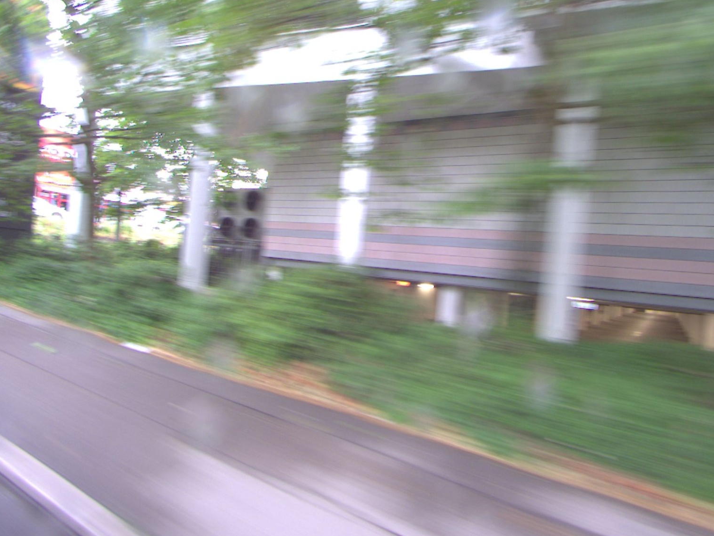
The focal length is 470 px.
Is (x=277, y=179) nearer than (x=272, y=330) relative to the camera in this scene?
No

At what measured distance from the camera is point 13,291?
8987 mm

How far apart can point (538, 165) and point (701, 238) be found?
8.94 meters

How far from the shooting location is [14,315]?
24.9ft

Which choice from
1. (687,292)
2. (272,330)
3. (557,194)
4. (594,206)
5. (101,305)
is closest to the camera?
(557,194)

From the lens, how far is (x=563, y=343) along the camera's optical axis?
9.39 m

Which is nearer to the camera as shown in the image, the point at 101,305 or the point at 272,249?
the point at 101,305

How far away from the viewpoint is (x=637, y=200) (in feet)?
35.0

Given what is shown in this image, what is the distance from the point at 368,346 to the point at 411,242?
835cm

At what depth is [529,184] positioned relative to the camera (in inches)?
141

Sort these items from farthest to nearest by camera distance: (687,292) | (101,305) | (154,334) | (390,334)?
(687,292) → (101,305) → (154,334) → (390,334)

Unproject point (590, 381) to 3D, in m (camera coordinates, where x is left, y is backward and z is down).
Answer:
(-1.95, -3.76, 0.91)

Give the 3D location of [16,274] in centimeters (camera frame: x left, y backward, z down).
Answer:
(657, -948, 13)

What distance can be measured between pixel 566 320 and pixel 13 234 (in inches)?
593

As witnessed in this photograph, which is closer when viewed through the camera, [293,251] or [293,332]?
[293,332]

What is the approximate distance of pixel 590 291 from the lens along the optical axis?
11.2 m

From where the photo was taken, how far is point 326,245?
52.3 feet

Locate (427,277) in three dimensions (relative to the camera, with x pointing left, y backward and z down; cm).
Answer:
(-211, -1376, 28)

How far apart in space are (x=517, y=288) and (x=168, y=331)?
186 inches

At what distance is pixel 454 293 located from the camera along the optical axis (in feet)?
44.0

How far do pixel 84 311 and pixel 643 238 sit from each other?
37.5ft

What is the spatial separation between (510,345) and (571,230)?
5.74 m

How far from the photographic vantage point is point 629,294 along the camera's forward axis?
35.2 feet
